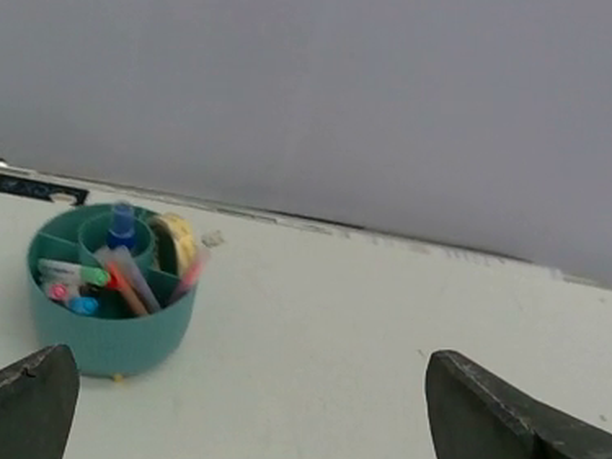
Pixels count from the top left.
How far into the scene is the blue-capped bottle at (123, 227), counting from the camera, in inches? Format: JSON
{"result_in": 20.6}

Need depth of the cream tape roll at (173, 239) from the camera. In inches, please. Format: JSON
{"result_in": 21.5}

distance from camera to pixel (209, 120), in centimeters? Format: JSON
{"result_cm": 75.3}

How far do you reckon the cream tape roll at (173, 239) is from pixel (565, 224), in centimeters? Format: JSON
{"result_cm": 54.4}

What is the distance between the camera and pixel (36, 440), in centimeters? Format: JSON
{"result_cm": 12.2}

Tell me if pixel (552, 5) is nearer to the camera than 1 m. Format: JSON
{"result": true}

